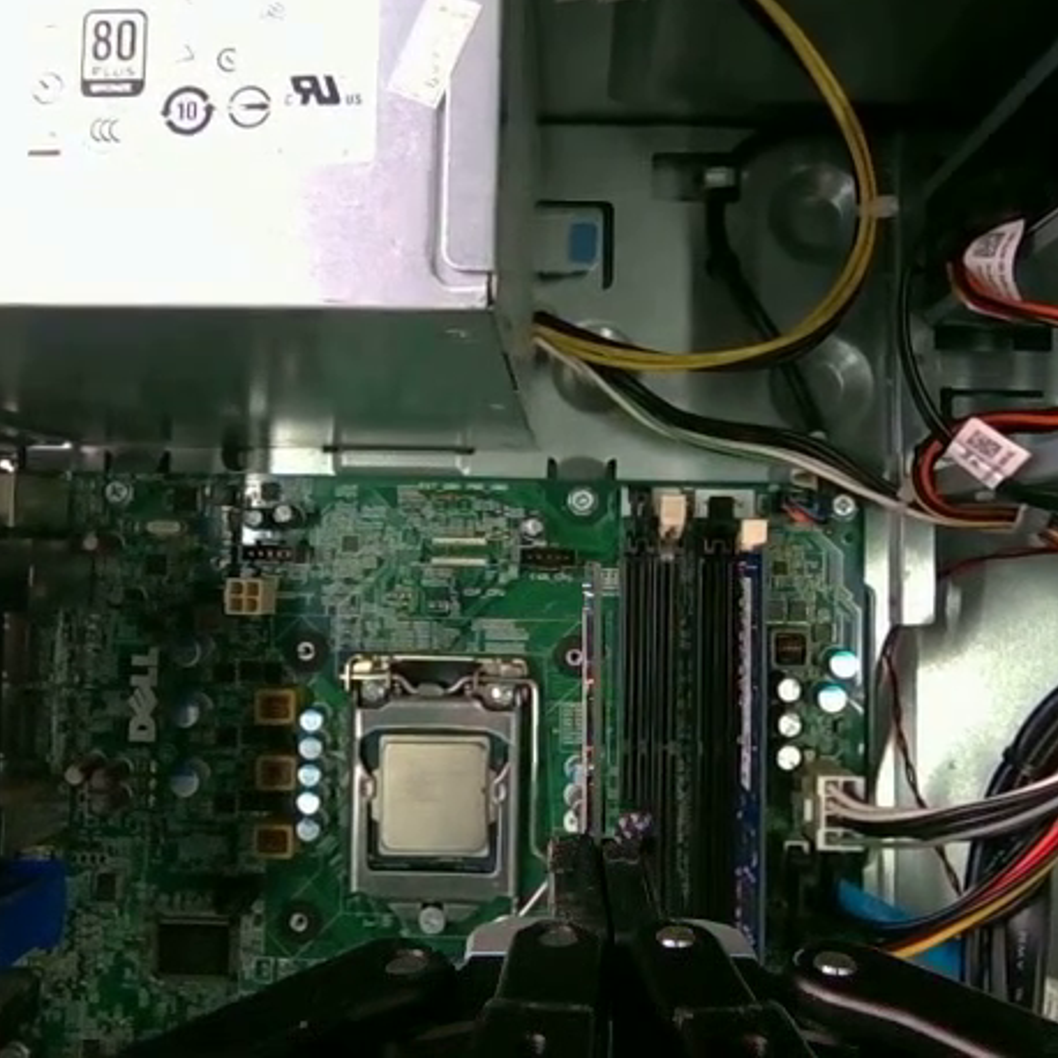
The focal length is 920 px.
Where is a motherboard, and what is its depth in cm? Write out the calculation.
Pixel: (338, 694)
Opposite edges: (56, 765), (865, 765)
Span in pixels = 865 - 56 = 809 px
Real span ≈ 22.5 cm
Depth = focal length × real span / span in pixels = 920 × 22.5 / 809 = 25.6 cm
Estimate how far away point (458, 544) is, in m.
0.258
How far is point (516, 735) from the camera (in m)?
0.250
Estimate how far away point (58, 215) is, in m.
0.120
